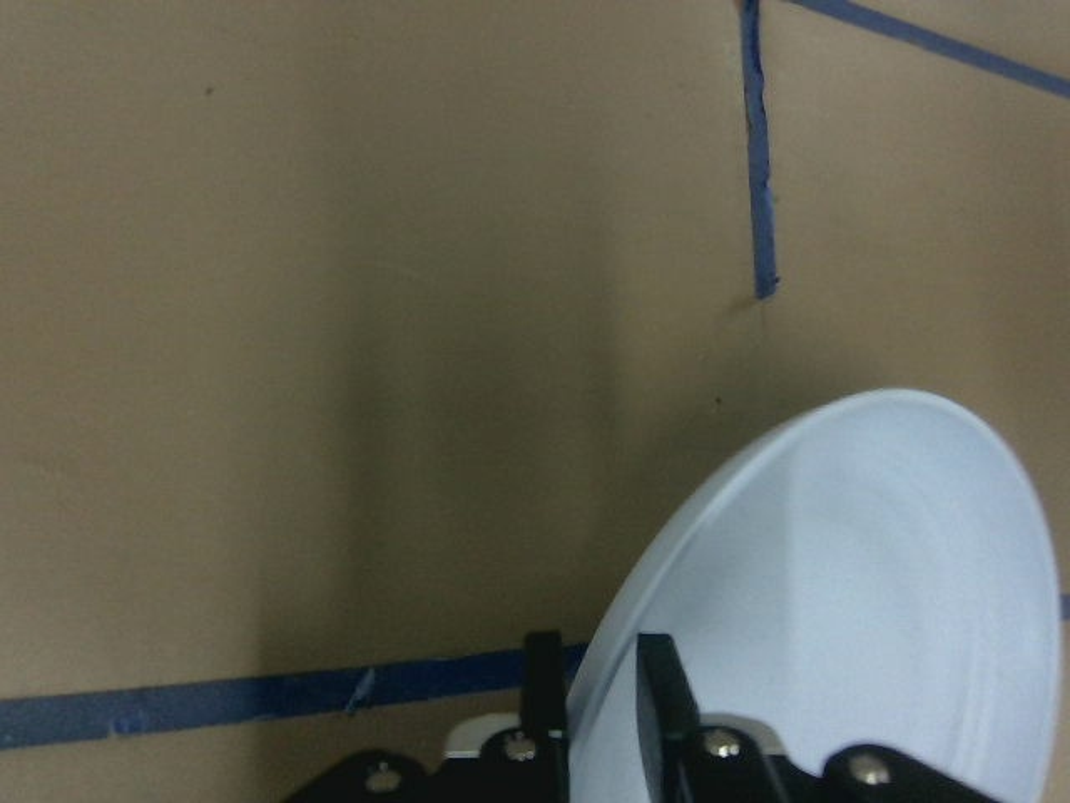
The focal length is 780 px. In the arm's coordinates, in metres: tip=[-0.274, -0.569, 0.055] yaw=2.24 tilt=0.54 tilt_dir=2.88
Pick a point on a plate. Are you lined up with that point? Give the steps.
Plate: at (853, 586)
Going straight down, the gripper lands at: (599, 682)
Offset right in the picture ~ 0.112 m
Offset up in the picture ~ 0.016 m
Picture right, in the arm's axes = (cos(yaw), sin(yaw)) = (cos(2.24), sin(2.24)) = (-0.620, 0.784)
Picture up, in the arm's axes = (-sin(yaw), cos(yaw)) = (-0.784, -0.620)
Move = offset right * picture right + offset up * picture up = 0.112 * (-0.620, 0.784) + 0.016 * (-0.784, -0.620) = (-0.082, 0.078) m
Goal = tip + move = (-0.274, -0.569) + (-0.082, 0.078) = (-0.356, -0.491) m
Distance to move = sqrt((-0.082)**2 + 0.078**2) = 0.113 m
Lined up (within 0.02 m)? 0.113 >= 0.02, so no
